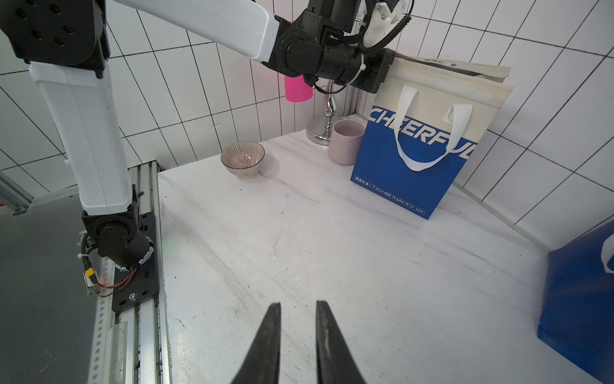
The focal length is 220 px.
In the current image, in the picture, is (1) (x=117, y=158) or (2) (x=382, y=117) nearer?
(1) (x=117, y=158)

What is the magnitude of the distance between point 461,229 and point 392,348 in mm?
301

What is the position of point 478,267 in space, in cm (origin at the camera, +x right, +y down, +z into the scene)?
(35.3, 13.8, 41.7)

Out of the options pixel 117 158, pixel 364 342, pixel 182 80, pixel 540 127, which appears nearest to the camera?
pixel 117 158

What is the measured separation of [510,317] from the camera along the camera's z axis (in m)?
0.357

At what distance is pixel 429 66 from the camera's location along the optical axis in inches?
14.92

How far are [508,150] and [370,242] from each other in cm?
36.7

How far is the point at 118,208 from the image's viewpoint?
1.123ft

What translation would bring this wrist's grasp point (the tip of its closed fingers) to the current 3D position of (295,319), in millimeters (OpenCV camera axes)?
(-5, 149, 264)

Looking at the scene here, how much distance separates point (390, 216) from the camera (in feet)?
1.654

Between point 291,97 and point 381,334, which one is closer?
point 381,334

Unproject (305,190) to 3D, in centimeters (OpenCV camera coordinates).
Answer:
(1.9, -0.4, 56.5)

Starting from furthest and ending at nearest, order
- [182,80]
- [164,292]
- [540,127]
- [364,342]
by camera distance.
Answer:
1. [182,80]
2. [540,127]
3. [164,292]
4. [364,342]

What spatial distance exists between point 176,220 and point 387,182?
510mm

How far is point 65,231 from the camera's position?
489mm

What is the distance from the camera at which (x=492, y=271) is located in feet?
1.351

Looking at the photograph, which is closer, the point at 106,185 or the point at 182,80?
the point at 106,185

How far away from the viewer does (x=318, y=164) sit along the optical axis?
2.099 feet

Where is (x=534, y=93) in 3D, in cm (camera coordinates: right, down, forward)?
(46.0, -17.9, 41.6)

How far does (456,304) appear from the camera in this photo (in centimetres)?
37.2

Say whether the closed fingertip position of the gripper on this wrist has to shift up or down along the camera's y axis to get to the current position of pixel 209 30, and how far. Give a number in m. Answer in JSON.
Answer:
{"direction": "up", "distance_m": 0.242}

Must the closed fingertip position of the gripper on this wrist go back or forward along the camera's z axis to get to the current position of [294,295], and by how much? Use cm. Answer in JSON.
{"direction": "forward", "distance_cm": 29.0}

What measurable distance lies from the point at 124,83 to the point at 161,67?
9.1 centimetres

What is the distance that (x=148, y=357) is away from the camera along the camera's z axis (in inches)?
12.98

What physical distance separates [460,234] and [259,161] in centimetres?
50.9

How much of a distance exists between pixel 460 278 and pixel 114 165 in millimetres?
609

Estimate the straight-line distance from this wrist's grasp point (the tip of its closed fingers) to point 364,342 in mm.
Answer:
312
